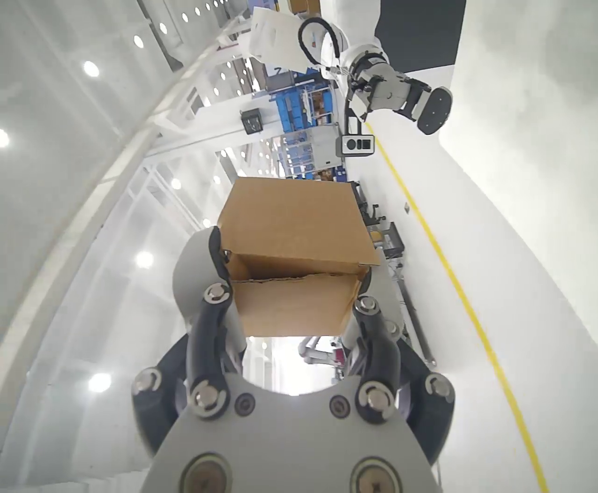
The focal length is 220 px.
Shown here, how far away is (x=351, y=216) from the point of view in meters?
0.128

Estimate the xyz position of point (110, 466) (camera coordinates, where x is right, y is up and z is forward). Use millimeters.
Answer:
(-4592, -5488, 4997)

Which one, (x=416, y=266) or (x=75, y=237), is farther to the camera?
(x=75, y=237)

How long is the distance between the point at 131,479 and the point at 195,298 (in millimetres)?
8706

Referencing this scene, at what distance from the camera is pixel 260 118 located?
284.91 inches

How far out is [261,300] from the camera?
0.114m

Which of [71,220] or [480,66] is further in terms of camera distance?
[71,220]

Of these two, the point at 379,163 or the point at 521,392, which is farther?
the point at 379,163

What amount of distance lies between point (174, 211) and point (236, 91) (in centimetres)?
486.6

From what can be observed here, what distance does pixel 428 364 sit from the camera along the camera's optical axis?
2638 millimetres

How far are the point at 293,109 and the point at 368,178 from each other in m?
4.405

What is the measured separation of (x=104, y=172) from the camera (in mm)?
5730

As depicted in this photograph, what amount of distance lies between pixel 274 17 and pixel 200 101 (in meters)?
8.512

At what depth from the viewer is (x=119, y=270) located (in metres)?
5.769

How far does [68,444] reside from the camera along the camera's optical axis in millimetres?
4246

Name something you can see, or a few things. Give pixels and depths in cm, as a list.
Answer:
- carton (294, 224): 12.0 cm

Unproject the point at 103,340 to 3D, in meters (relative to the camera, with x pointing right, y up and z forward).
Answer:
(-4.684, -2.256, 5.281)

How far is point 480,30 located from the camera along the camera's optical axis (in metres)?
0.406
